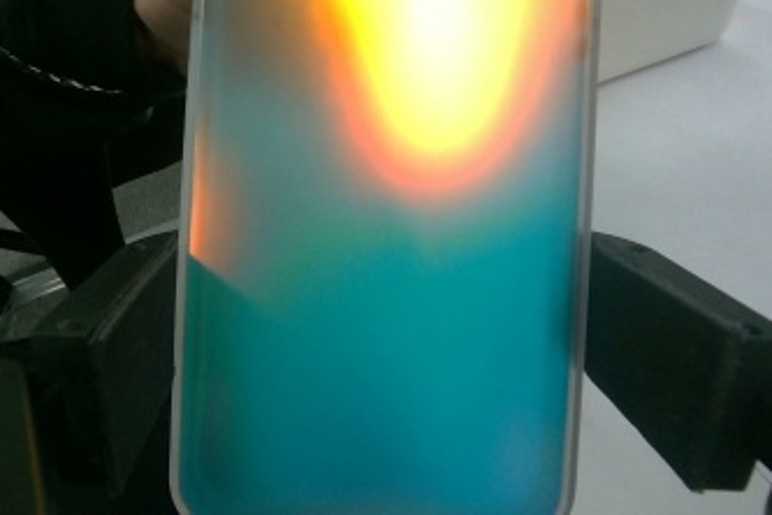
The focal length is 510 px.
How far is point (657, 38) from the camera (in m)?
0.338
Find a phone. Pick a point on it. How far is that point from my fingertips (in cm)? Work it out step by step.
Where the fingertips would meet: at (370, 265), depth ~ 11.2 cm
Phone: at (388, 175), depth ~ 7.8 cm
Ahead = object depth - fingertip depth = 7.8 - 11.2 = -3.4 cm
Right of the fingertips ~ 0.0 cm
Down from the fingertips ~ -1.6 cm
Distance = sqrt(ahead**2 + right**2 + down**2) = sqrt((-3.4)**2 + 0.0**2 + (-1.6)**2) = 3.8 cm
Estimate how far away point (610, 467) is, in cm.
20.2
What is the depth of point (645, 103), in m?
0.343
